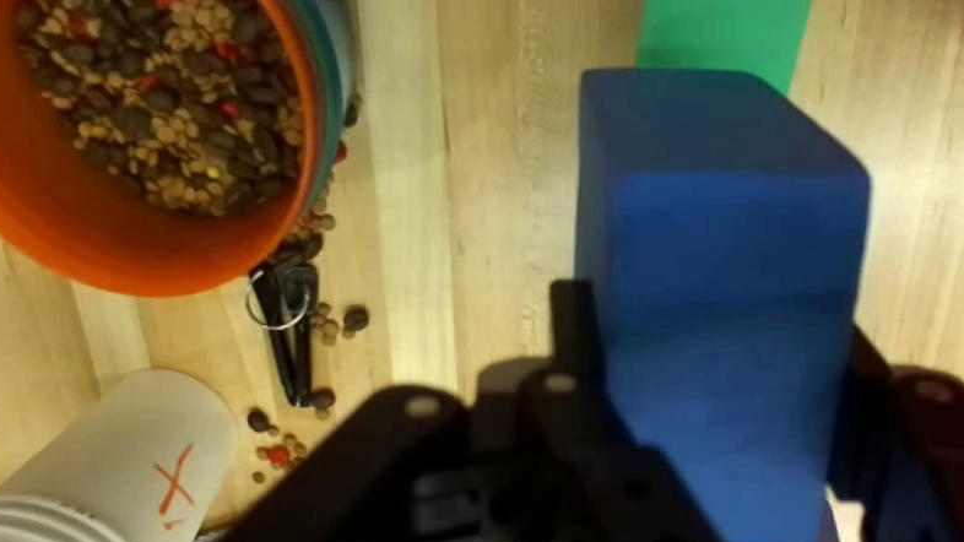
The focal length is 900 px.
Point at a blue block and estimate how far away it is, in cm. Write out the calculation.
Location: (725, 191)
Edges: (597, 306), (851, 315)
Size in pixels = √((851 − 597)² + (315 − 306)²) = 254 px
Actual size ≈ 3.6 cm
Distance from the camera = focal length × actual size / size in pixels = 900 × 3.6 / 254 = 12.8 cm
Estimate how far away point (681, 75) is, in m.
0.185
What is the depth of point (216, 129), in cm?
27.4
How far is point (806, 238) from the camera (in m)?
0.125
